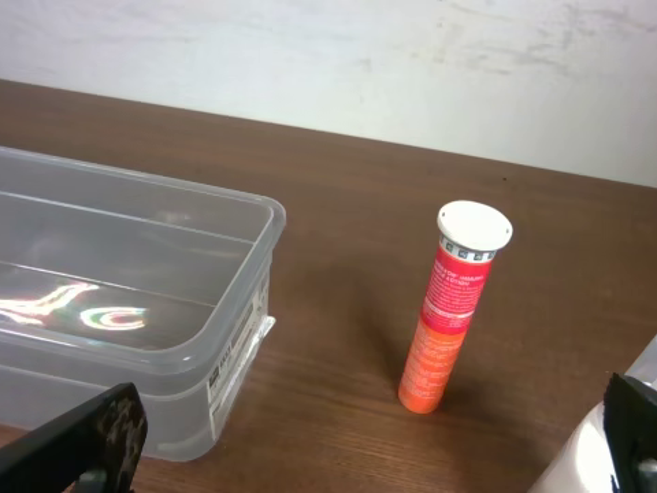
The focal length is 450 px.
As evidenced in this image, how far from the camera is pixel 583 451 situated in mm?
179

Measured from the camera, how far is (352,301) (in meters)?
0.354

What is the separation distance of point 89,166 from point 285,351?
0.572 feet

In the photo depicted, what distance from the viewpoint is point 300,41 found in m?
0.561

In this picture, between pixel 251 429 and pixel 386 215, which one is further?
pixel 386 215

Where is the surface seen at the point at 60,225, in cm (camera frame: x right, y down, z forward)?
(-18.4, -1.5, 31.8)

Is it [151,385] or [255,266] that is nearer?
[151,385]

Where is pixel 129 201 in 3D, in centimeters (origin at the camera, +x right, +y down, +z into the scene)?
(-12.8, -2.9, 29.5)

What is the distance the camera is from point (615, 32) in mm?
477

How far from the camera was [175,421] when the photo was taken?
21.8 centimetres

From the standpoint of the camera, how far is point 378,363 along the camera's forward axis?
0.307 m

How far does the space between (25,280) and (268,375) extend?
0.207 meters

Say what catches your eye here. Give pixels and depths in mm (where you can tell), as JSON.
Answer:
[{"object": "clear-capped white bottle", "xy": [583, 460]}, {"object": "white cap", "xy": [475, 225], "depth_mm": 204}]

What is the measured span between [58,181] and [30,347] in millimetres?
146

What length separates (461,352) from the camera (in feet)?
1.046

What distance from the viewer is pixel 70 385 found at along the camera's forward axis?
208 mm

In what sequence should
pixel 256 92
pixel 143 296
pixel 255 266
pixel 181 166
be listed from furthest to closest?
pixel 256 92 > pixel 181 166 > pixel 143 296 > pixel 255 266

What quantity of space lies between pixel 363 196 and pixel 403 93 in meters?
0.174
